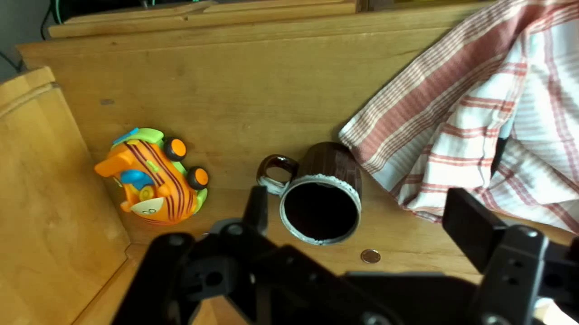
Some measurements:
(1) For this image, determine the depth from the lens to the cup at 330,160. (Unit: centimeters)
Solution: Around 30.3 cm.
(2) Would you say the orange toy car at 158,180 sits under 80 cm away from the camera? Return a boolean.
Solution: True
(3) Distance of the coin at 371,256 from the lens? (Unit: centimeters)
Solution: Around 42.8 cm.
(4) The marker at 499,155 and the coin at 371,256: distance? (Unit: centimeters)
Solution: Around 19.6 cm.
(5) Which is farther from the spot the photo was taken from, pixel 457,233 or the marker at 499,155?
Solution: The marker at 499,155.
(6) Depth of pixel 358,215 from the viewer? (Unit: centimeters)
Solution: Around 28.6 cm.
